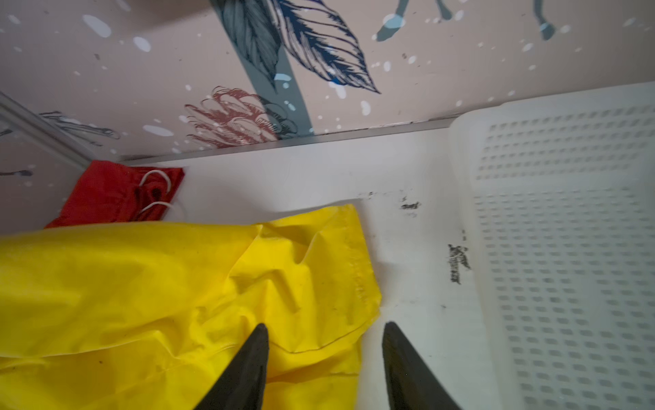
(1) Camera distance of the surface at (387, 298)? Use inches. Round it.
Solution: roughly 11 in
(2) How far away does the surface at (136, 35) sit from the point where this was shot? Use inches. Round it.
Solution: roughly 15 in
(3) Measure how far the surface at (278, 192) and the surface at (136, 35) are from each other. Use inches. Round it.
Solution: roughly 13 in
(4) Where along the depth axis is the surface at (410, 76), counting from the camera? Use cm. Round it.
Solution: roughly 38 cm
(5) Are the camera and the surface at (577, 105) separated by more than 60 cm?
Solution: no
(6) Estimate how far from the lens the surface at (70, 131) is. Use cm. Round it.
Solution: roughly 56 cm
